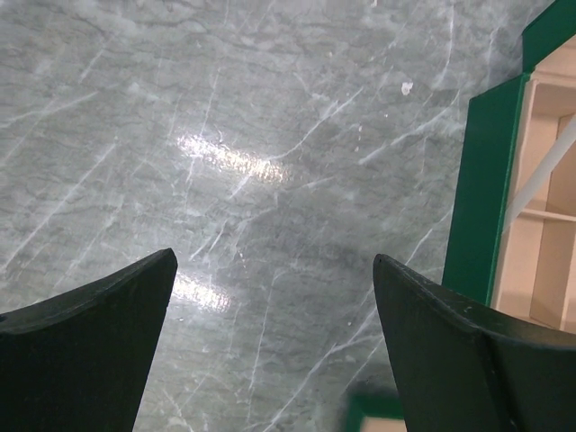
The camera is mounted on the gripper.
(1) Is the camera more than 45 centimetres away from pixel [77, 232]? (yes/no)
Solution: No.
(2) Let me check the distance from pixel [298, 47] to pixel [499, 105]. Roughly is fine.
Solution: About 15 centimetres.
(3) Give the 3D distance separating pixel [560, 181] and pixel [77, 232]. Roughly is fine.
Solution: About 37 centimetres apart.
(4) Tell me how far into the scene pixel [28, 256] sits, measured from the camera. Roughly is fine.
Solution: 26 centimetres from the camera.
